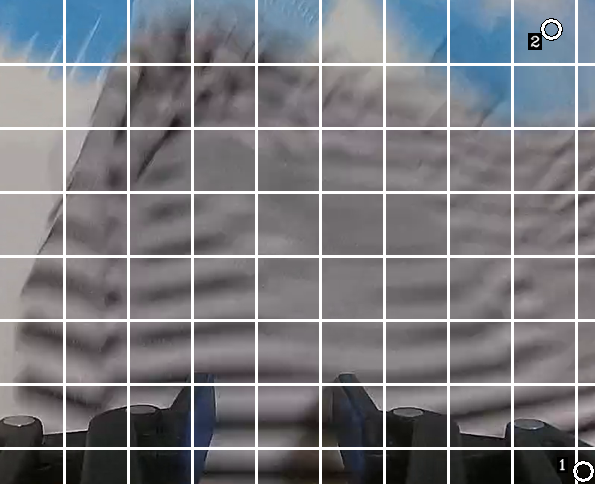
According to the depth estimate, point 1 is 7.8cm from the camera.
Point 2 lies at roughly 45.8cm from the camera.
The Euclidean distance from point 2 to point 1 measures 49.0cm.
